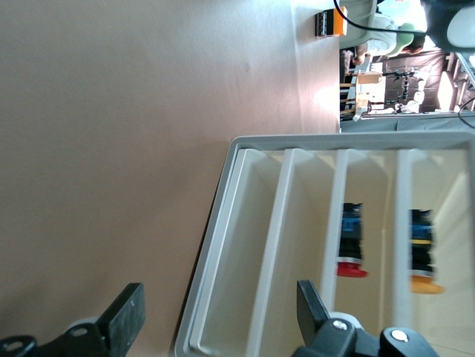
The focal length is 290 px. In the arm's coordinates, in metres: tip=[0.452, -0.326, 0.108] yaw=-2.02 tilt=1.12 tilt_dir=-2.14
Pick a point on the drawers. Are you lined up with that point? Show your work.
Drawers: at (267, 245)
Where the gripper would land if lowered vertically: (89, 255)
Error right in the image ≈ 0.161 m
Error up in the image ≈ -0.042 m, after correcting for the viewing angle (in raw pixels, the point is above the landing spot)
Image right, in the arm's axes = (cos(yaw), sin(yaw)) = (cos(-2.02), sin(-2.02)) = (-0.434, -0.901)
Image up, in the arm's axes = (-sin(yaw), cos(yaw)) = (0.901, -0.434)
Move = error right × image right + error up × image up = 0.161 × (-0.434, -0.901) + (-0.042) × (0.901, -0.434) = (-0.108, -0.127) m
Target = tip + move = (0.452, -0.326) + (-0.108, -0.127) = (0.344, -0.453) m
Distance to move = √((-0.108)² + (-0.127)²) = 0.167 m
Lined up (within 0.02 m)? 0.167 ≥ 0.02, so no
